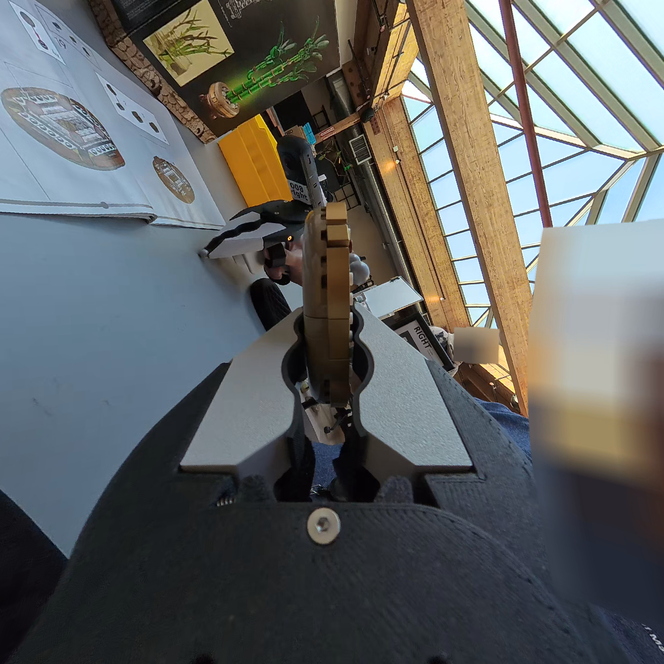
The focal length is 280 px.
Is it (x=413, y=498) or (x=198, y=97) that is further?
(x=198, y=97)

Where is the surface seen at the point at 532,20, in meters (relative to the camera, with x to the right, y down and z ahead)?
(3.042, -4.725, 4.222)

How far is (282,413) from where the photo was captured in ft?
0.251

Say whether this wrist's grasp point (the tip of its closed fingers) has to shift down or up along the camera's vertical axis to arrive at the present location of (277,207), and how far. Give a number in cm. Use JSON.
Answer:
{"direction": "up", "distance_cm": 15.7}

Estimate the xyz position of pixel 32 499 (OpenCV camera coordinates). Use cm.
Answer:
(-11.9, 6.7, 11.1)

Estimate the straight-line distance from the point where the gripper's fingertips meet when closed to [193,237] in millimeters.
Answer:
252

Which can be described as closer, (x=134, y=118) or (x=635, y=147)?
(x=134, y=118)

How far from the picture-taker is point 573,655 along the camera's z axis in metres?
0.037

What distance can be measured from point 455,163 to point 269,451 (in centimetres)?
508.7

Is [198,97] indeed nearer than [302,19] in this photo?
No

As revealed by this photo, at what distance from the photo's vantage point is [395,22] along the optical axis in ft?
15.304

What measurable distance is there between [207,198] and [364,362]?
41.6cm

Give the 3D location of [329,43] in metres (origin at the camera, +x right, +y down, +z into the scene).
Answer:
(-0.004, -0.421, 0.407)

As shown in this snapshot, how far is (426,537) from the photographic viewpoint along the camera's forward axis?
0.049m

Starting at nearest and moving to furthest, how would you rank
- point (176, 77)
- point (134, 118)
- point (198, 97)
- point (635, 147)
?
point (134, 118) < point (176, 77) < point (198, 97) < point (635, 147)

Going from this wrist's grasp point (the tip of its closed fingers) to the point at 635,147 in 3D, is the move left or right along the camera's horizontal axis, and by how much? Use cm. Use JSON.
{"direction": "right", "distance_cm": 512.2}

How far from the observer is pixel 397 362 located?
94 mm

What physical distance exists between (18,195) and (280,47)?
40.1 centimetres

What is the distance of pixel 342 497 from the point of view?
0.863ft

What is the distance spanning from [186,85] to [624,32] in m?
6.261

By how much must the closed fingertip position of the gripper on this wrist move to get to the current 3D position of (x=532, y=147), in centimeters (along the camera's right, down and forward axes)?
(285.8, -262.1, 381.9)

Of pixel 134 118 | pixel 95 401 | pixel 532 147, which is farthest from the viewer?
pixel 532 147

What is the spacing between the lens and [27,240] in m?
0.148

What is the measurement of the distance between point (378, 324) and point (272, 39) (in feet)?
1.530

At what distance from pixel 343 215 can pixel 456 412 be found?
8.0 cm

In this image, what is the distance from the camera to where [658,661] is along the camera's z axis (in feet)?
0.569

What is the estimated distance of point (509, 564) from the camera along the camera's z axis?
0.045 m
